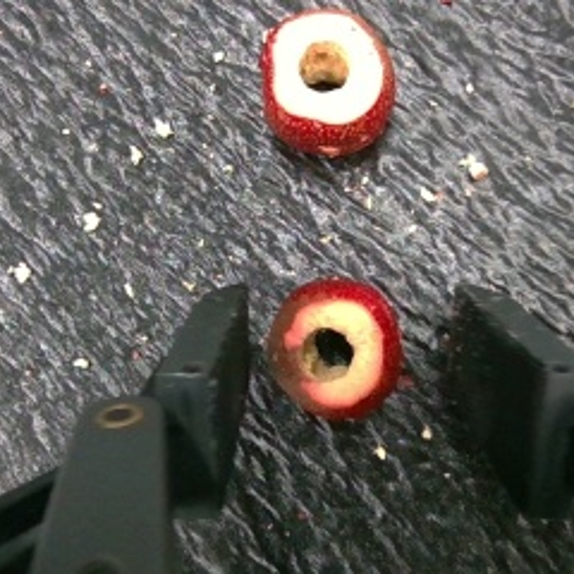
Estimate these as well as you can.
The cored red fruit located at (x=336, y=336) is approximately 27 mm in width.
